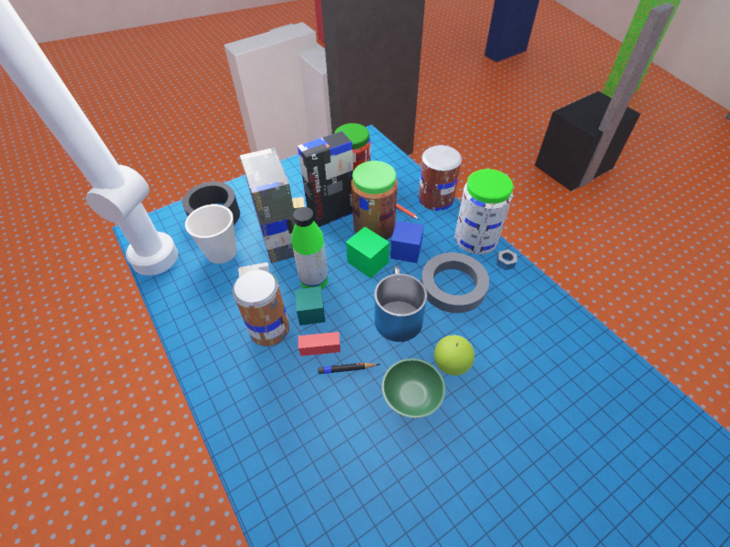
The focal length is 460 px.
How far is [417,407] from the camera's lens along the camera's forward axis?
2.188 ft

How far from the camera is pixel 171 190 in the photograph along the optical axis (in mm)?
2349

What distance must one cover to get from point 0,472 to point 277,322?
1.444 meters

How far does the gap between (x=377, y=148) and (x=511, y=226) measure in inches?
50.39

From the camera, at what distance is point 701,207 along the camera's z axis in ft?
7.268

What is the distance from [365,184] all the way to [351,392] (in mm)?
341

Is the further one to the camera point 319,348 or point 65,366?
point 65,366

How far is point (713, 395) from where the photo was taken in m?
1.624

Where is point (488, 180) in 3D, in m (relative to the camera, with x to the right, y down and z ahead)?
(0.208, -0.157, 0.770)

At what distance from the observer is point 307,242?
2.339 ft

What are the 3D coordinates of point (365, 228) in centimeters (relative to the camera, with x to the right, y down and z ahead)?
(0.1, -8.1, 82.3)

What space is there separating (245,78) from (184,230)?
1.392m

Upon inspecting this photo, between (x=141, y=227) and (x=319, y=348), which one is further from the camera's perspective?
(x=141, y=227)

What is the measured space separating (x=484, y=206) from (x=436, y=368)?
0.907ft

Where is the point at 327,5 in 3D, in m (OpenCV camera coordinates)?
(-0.144, -1.022, 1.743)

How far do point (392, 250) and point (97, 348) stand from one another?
1.483 m

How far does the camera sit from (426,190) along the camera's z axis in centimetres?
89.4

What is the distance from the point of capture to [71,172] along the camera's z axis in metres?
2.453

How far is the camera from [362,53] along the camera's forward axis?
1.907 metres

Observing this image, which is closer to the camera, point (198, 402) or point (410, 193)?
point (198, 402)

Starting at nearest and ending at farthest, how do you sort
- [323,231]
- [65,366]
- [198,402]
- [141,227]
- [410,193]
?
[198,402] → [141,227] → [323,231] → [410,193] → [65,366]

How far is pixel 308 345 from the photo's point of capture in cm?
71.0

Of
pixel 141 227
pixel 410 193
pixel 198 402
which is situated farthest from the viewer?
pixel 410 193
